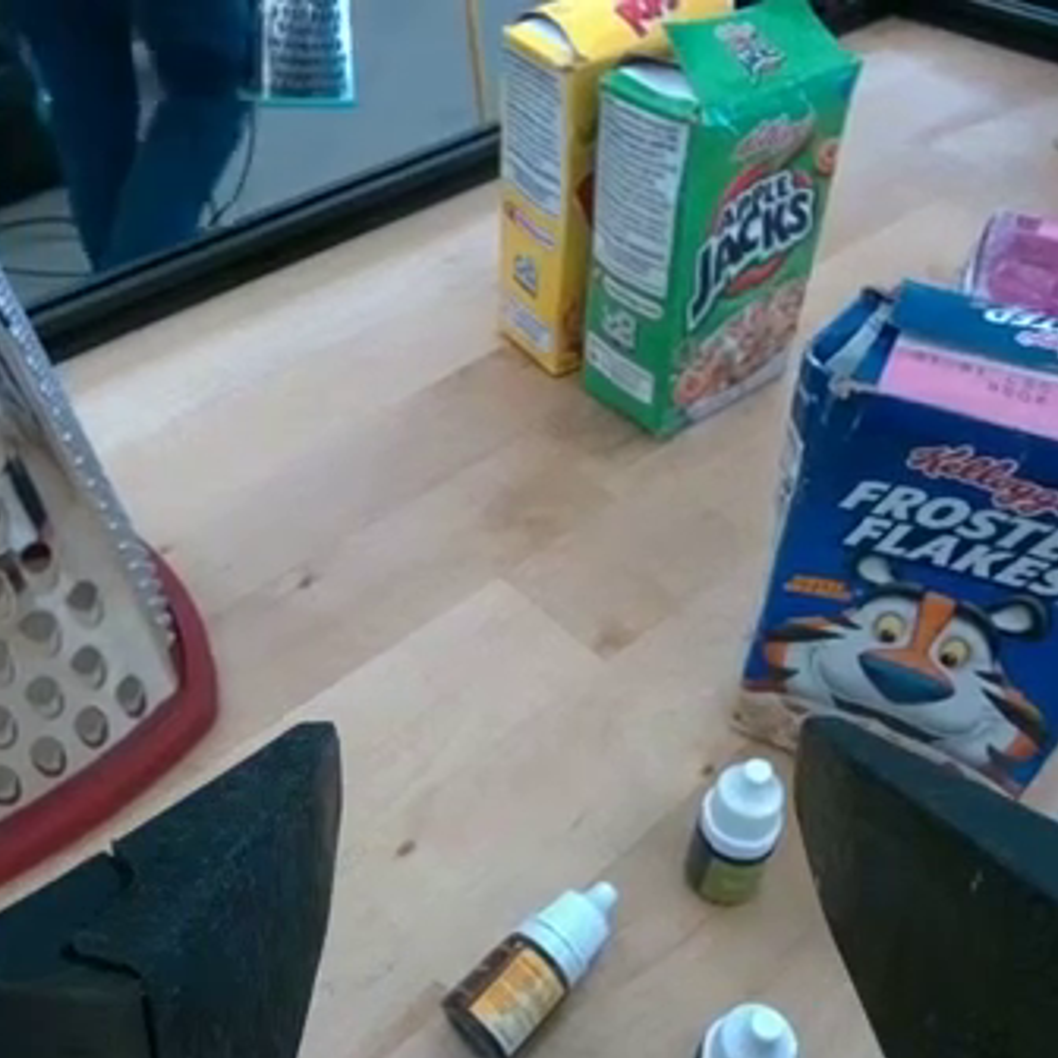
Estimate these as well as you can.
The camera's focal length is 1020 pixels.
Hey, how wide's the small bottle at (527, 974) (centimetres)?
Around 1.8cm, I'd say.
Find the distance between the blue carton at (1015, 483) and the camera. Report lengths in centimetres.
Looks like 19.2cm.
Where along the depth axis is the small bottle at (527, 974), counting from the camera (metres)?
Around 0.223m.
